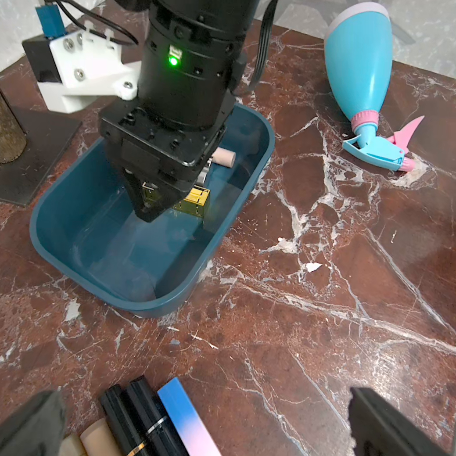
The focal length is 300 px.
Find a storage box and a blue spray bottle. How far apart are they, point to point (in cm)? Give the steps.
Storage box: at (103, 244), depth ≈ 32.4 cm
Blue spray bottle: at (363, 66), depth ≈ 37.6 cm
Gap across the image ≈ 37.9 cm
Depth gap = 37.6 - 32.4 = 5.2 cm
Total distance = √(gap across the image² + depth gap²) = √(37.9² + 5.2²) = 38.3 cm
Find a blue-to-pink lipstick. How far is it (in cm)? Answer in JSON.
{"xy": [190, 432], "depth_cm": 22.8}
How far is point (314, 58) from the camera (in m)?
0.490
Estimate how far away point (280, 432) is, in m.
0.242
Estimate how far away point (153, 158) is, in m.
0.182
